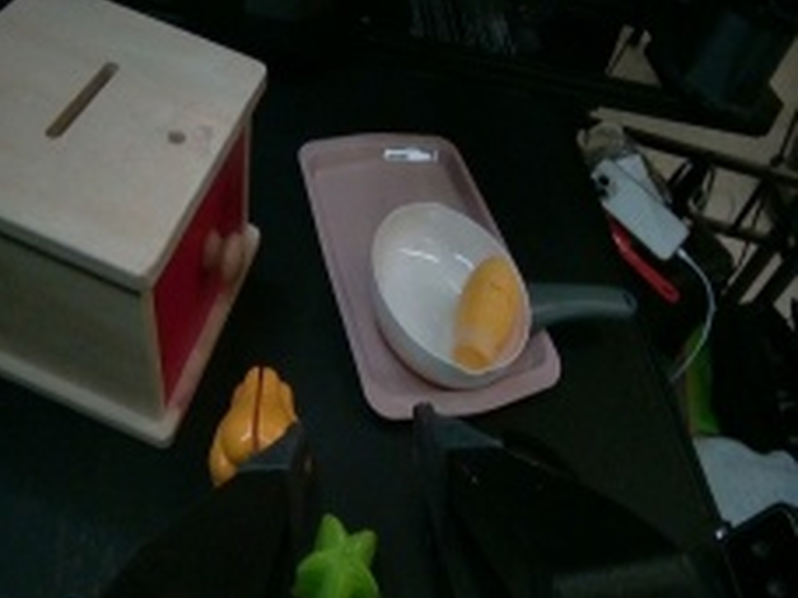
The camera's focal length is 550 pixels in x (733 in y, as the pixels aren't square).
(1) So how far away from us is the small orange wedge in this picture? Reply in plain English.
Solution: Approximately 27.1cm.
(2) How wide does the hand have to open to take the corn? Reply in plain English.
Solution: It measures about 4.0cm.
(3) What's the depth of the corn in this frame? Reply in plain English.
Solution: Close to 34.4cm.
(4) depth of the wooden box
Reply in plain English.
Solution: Approximately 23.4cm.
